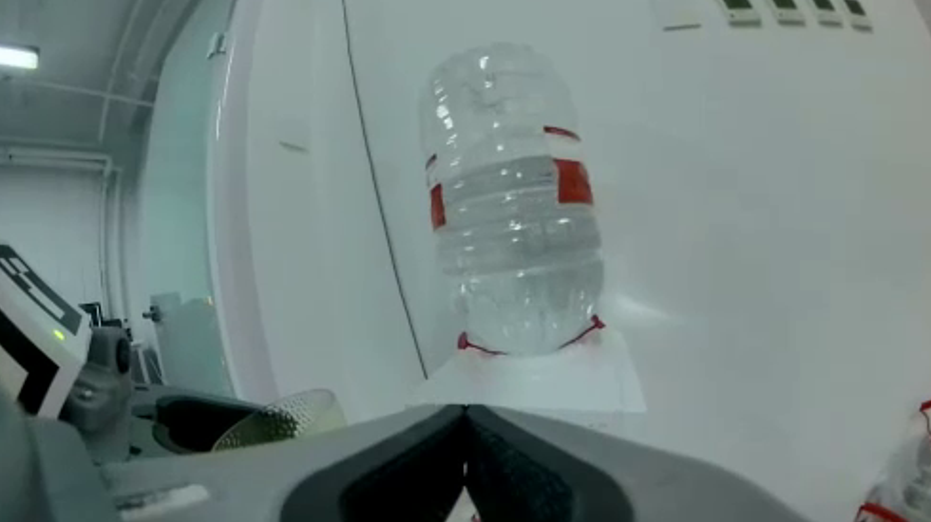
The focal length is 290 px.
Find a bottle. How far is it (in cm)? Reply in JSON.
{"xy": [512, 202], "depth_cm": 33.9}
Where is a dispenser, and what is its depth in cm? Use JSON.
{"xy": [523, 384], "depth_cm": 34.3}
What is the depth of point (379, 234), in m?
0.713
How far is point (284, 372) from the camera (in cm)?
64.7
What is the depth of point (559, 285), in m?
0.344
